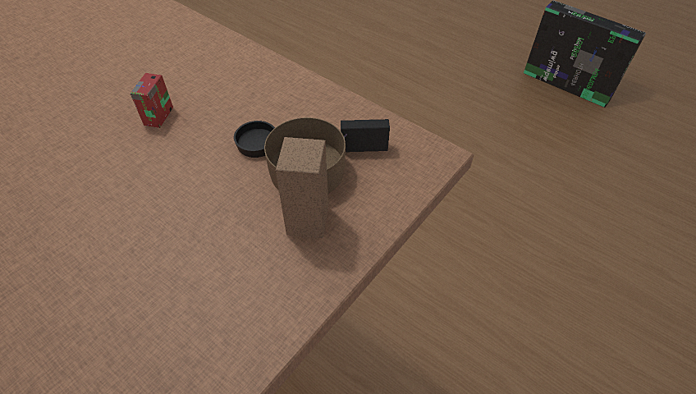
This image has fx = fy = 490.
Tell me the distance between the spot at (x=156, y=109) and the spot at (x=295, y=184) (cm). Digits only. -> 29
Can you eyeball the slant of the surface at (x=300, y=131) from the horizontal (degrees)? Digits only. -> 89
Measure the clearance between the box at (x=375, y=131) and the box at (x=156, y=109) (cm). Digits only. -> 26
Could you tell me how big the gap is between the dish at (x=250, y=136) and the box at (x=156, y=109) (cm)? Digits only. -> 11
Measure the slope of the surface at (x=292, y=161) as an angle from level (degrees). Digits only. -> 0
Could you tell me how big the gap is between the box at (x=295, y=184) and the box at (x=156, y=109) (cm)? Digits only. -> 24
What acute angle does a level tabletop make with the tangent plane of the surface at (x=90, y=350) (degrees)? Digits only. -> 0
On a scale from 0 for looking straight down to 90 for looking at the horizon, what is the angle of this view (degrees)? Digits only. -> 39
